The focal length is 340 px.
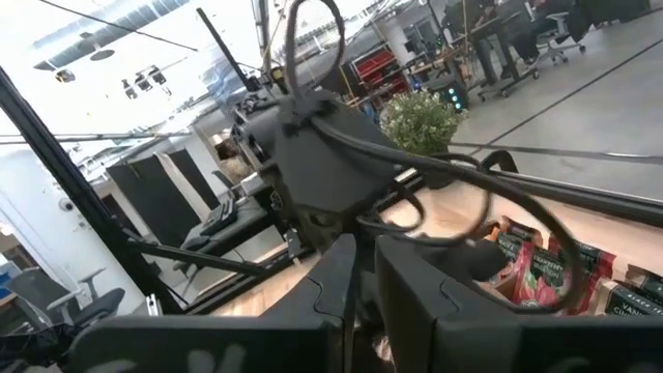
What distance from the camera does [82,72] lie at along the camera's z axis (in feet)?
11.952

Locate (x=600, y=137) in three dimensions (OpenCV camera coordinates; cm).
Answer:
(187.6, -36.9, 234.1)

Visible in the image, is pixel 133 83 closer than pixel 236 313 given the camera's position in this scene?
No

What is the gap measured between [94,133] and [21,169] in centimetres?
74.9

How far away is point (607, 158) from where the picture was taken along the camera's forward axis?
208.4 cm

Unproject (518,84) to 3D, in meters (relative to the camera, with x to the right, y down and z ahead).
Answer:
(2.356, -1.342, 4.256)

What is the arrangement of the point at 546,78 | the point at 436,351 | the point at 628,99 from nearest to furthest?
the point at 436,351 → the point at 628,99 → the point at 546,78

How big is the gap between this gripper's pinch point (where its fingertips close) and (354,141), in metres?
0.081

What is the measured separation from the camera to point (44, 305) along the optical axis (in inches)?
113.67

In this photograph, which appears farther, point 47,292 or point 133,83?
point 133,83

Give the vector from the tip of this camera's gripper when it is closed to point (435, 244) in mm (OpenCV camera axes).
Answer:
(50, 14, 91)

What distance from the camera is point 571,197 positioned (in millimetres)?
463

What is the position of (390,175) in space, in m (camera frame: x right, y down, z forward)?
(0.030, -0.007, 0.179)

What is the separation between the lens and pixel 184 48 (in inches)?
152.72

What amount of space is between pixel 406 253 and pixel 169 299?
804 mm

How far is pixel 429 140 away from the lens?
2.188 ft

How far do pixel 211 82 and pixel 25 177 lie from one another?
2.059 meters

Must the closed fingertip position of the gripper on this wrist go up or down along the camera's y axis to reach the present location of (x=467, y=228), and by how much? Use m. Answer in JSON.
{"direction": "down", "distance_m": 0.045}

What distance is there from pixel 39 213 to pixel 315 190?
14.071 ft

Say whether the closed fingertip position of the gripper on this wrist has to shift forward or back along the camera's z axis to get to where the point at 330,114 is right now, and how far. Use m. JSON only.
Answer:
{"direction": "forward", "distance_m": 0.083}

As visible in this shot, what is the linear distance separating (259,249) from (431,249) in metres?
0.887

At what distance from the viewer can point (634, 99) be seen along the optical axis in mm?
2566

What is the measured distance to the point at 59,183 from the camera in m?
0.660

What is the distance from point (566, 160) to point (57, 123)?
4.824m

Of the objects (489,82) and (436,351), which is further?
(489,82)

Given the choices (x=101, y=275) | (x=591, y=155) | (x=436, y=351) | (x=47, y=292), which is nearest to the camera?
(x=436, y=351)

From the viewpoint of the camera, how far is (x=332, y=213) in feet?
0.580
